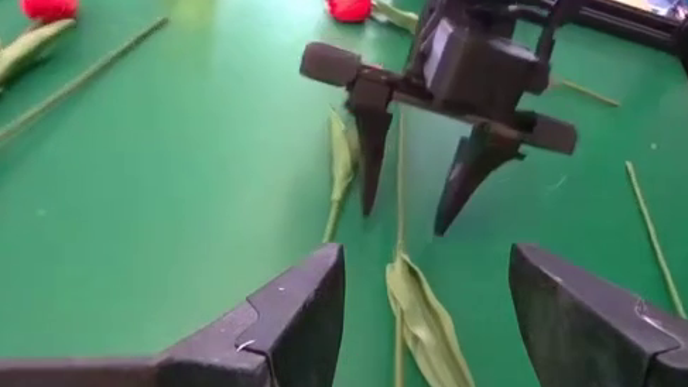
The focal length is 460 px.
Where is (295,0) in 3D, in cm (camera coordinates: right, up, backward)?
(-5.0, 20.3, -48.2)

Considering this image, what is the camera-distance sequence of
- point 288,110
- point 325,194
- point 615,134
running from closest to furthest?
point 325,194 < point 288,110 < point 615,134

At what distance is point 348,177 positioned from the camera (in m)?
0.33

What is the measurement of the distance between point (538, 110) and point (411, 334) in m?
0.29

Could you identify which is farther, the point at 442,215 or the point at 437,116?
the point at 437,116

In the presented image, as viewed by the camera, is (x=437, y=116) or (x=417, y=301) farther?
(x=437, y=116)

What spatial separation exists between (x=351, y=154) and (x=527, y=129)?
131 mm

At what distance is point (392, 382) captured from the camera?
0.25 m

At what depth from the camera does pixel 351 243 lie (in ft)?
1.01

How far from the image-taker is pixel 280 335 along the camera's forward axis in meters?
0.06

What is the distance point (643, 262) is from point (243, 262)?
0.30 metres

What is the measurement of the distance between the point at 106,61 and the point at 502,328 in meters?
0.36

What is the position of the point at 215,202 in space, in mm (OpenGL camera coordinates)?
(-84, -6, -310)

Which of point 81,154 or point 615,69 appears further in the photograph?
point 615,69

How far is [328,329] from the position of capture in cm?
8.7

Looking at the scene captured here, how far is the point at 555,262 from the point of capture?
0.09 metres

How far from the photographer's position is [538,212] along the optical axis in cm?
35.1

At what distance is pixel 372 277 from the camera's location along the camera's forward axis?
0.961 ft

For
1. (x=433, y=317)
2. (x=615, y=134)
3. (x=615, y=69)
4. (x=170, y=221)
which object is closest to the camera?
(x=433, y=317)

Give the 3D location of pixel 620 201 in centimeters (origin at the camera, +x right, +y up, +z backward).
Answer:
(24.0, -0.7, -37.5)

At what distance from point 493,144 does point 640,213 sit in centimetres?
19.3

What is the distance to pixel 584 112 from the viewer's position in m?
0.45

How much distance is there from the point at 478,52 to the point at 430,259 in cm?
14.4
